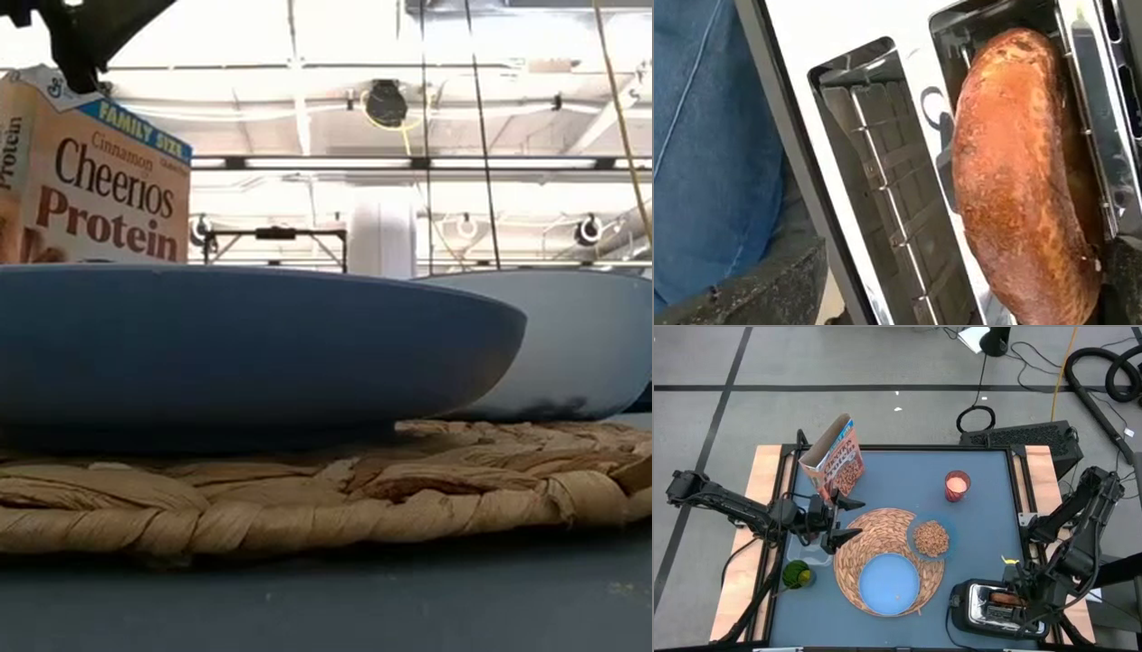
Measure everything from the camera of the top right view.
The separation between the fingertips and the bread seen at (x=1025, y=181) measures 2.8 cm.
